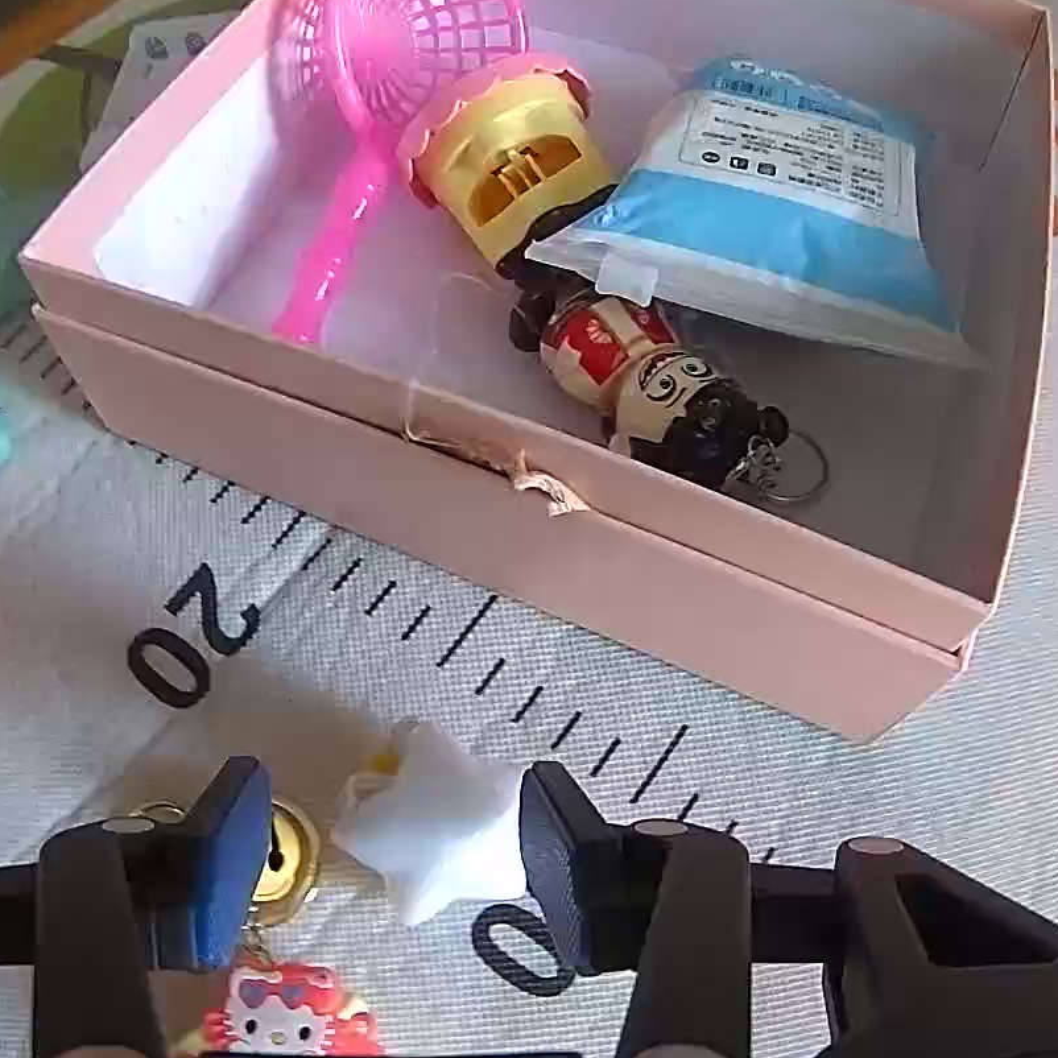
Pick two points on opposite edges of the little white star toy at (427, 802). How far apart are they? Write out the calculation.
Real size ≈ 4.0 cm
Endpoints: (427, 722), (429, 919)
Size in pixels = √((429 − 427)² + (919 − 722)²) = 197 px
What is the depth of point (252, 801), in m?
0.121
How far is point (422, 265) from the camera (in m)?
0.253
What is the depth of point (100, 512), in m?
0.238
